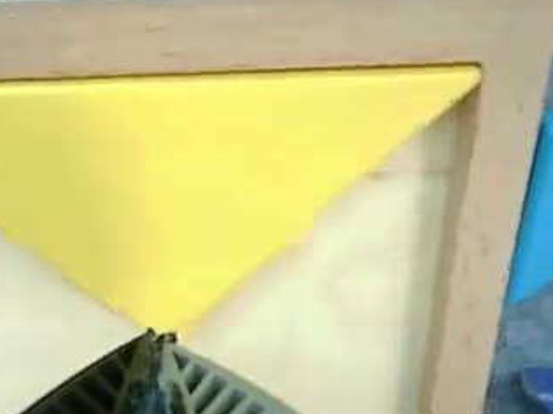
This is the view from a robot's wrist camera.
From the lens, the large yellow triangle at pixel (151, 173) is about 124 mm away.
The estimated depth of the square wooden tray at pixel (517, 173) from the camera is 124 mm.
As for the spot at pixel (0, 82) and the spot at pixel (468, 378), the farther away is the spot at pixel (468, 378).
Looking at the spot at pixel (4, 18) and the spot at pixel (149, 331), what sits nearer the lens is the spot at pixel (4, 18).
